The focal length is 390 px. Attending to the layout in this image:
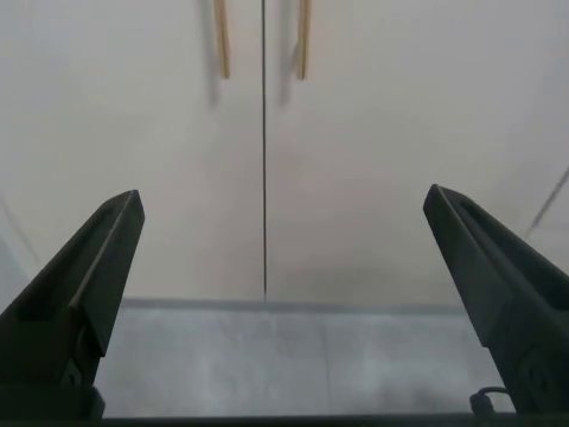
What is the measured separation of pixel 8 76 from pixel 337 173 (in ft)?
1.41

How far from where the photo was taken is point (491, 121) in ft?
1.65

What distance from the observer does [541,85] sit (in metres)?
0.47

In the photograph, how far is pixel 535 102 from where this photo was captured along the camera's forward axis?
48.7cm

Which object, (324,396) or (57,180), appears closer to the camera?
(57,180)

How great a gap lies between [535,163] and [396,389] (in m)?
0.51

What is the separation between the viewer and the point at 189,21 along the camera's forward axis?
39.9 centimetres

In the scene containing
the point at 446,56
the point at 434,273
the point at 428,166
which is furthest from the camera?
the point at 434,273

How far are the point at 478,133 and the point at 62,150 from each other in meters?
0.55

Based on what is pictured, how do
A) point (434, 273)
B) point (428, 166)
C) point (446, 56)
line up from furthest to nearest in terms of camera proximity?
point (434, 273) > point (428, 166) > point (446, 56)

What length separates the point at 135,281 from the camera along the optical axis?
2.375ft

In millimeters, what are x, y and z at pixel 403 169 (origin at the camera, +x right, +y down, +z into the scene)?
(166, -62, 553)

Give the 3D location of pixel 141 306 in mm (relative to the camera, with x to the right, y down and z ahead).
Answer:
(-341, 222, 898)

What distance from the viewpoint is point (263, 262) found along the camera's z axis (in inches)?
27.46

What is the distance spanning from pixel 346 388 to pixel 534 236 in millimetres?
447

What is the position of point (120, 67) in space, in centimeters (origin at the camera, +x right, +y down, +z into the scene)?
(-18.7, -16.7, 42.9)

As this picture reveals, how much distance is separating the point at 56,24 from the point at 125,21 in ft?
0.24

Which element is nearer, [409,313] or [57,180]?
[57,180]

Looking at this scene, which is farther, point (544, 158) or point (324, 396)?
point (324, 396)

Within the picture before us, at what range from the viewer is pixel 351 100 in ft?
1.55

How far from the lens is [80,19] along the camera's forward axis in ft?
1.28

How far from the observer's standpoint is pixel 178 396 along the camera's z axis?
76.5cm

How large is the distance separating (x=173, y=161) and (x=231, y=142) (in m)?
0.09
